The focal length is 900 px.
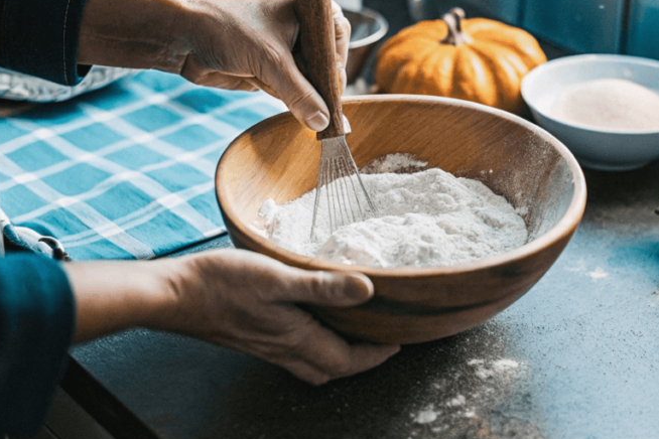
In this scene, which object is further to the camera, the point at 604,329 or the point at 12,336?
the point at 604,329

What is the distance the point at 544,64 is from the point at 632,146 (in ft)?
0.58

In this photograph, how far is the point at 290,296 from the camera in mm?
581

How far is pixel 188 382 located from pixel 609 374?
313mm

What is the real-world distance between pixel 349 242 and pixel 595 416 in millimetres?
214

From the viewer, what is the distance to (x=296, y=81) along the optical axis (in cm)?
73

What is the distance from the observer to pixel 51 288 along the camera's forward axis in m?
0.51

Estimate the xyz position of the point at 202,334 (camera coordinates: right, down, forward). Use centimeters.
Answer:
(-8, 8, 61)

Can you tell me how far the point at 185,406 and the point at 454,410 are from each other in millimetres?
192

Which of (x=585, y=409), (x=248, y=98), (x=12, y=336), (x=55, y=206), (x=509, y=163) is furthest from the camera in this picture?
(x=248, y=98)

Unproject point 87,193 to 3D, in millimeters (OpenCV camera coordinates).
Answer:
(-241, -26, 915)

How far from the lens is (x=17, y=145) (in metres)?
1.00

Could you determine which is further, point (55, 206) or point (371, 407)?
point (55, 206)

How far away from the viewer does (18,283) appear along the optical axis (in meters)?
0.50

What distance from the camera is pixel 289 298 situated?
58 cm

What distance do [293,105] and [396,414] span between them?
0.26 metres

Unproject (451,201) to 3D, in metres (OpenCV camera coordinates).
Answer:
(0.10, -0.01, 0.75)

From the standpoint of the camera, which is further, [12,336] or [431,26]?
[431,26]

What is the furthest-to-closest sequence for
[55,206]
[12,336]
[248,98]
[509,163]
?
[248,98] > [55,206] > [509,163] > [12,336]

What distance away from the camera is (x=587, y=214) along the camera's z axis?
2.86 ft

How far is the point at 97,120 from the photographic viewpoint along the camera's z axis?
1057mm

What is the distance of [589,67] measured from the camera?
1020 millimetres

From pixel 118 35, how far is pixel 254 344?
1.05ft
